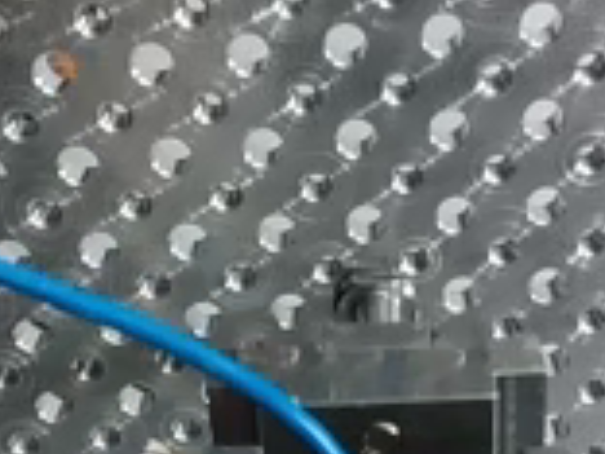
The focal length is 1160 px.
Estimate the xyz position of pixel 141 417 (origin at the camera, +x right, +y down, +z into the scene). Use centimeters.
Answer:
(-3.9, 4.6, 28.3)

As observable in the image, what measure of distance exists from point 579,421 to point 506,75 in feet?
0.29

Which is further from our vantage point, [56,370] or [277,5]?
[56,370]

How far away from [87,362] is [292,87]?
84 mm

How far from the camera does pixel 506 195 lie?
25.5cm

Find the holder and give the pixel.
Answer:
(374, 393)

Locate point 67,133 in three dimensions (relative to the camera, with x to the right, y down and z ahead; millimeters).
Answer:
(-49, -19, 254)

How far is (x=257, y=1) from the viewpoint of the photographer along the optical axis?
9.46 inches

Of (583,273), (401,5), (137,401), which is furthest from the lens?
(137,401)

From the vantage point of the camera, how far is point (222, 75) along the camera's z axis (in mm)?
247

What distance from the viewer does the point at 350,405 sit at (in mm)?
129

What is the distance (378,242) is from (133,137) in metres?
0.06

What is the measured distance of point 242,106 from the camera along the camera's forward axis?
24.9cm

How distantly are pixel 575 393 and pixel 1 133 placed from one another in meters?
0.14

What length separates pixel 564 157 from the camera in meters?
0.25

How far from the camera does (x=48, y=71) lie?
248 mm

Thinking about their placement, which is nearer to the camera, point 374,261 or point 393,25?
point 393,25

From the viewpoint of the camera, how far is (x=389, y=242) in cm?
26.1
